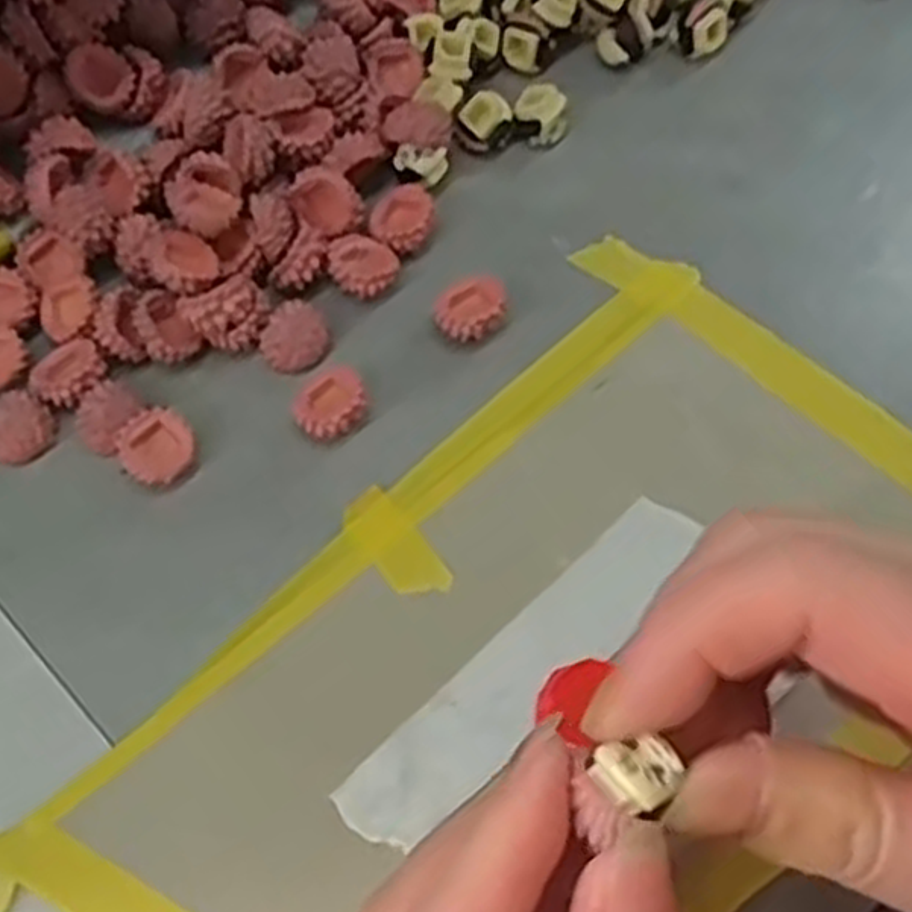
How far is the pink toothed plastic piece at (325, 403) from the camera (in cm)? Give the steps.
Endpoints: (330, 366), (330, 442)
True size ~ 2.1 cm
Size in the image = 442 - 366 = 76 px
Focal length ~ 1090 px
Depth = focal length * true size / size in the image = 1090 * 2.1 / 76 = 30.1 cm
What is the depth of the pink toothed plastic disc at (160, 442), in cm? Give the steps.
Endpoints: (115, 445), (197, 445)
True size ~ 2.2 cm
Size in the image = 197 - 115 = 82 px
Depth = focal length * true size / size in the image = 1090 * 2.2 / 82 = 29.2 cm
